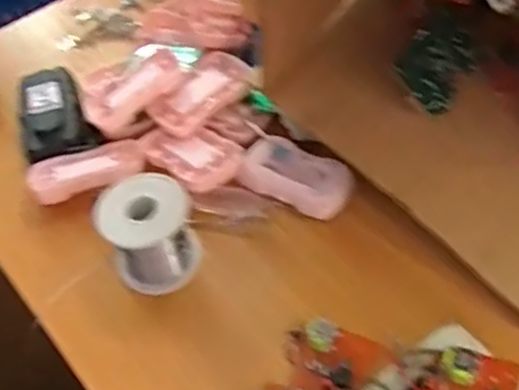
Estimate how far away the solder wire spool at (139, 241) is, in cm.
50.0
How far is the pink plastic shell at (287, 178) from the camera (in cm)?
55.5
